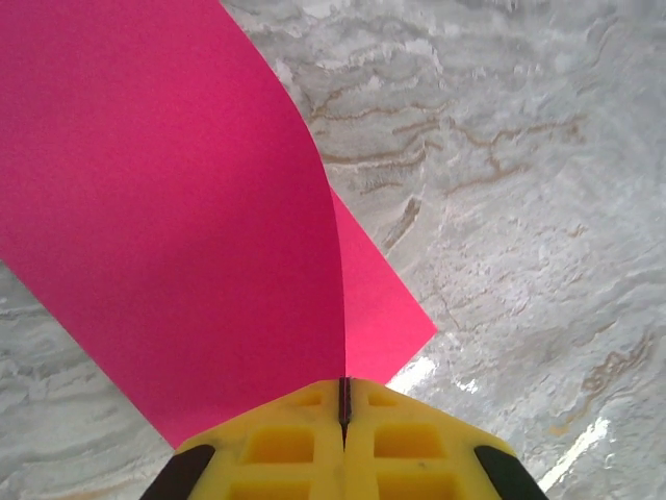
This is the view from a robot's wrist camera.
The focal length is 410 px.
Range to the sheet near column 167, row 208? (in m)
0.13 meters from the camera.

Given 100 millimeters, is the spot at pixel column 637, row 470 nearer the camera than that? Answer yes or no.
no

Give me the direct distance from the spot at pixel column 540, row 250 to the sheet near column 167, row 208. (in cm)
Estimated: 15 centimeters.

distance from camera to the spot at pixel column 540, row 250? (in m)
The depth is 0.18 meters.

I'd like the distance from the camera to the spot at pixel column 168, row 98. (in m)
That's 0.13 meters.

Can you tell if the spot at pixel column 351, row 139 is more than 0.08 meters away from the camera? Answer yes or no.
yes

